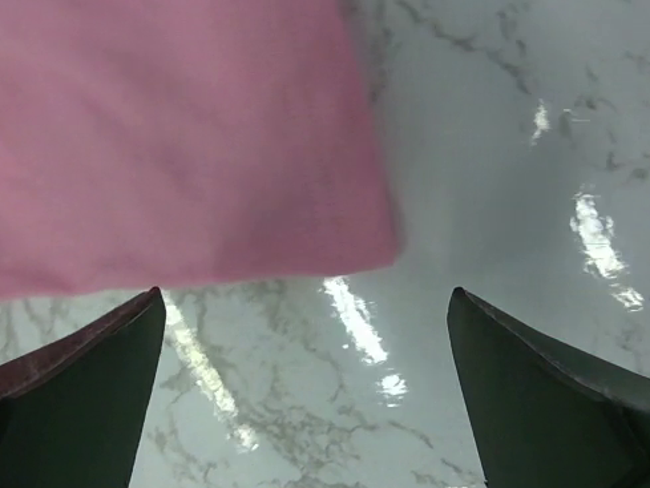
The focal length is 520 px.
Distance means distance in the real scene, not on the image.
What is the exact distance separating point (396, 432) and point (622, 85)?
0.126m

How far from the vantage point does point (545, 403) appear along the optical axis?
3.59 inches

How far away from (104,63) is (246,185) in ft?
0.206

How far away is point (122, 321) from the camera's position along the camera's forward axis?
0.393 ft

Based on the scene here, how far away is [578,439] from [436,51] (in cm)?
10.3

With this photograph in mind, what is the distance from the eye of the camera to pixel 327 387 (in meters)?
0.181

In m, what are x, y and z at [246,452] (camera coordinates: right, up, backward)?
(-0.030, -0.080, -0.199)

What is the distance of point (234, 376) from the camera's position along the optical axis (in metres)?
0.190

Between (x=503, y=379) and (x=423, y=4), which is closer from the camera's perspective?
(x=503, y=379)

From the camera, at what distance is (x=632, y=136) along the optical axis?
0.136 m

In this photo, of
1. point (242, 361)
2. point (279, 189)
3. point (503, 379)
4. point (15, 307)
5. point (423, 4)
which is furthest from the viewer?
point (15, 307)

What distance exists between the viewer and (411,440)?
0.179 meters

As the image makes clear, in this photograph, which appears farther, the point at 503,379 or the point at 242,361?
the point at 242,361

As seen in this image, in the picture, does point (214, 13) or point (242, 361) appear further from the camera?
point (242, 361)

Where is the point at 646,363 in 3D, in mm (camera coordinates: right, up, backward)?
(93, -34, -152)

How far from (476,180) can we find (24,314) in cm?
18.3

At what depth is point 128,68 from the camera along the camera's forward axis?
16.6cm

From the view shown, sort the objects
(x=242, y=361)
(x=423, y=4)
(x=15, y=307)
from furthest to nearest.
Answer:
(x=15, y=307), (x=242, y=361), (x=423, y=4)

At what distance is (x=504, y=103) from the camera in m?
0.141

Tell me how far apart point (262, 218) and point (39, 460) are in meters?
0.101

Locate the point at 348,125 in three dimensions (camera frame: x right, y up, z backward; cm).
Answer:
(0.7, 3.5, -15.3)

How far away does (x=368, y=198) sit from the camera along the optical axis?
15.8 cm

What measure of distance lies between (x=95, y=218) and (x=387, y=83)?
0.115m
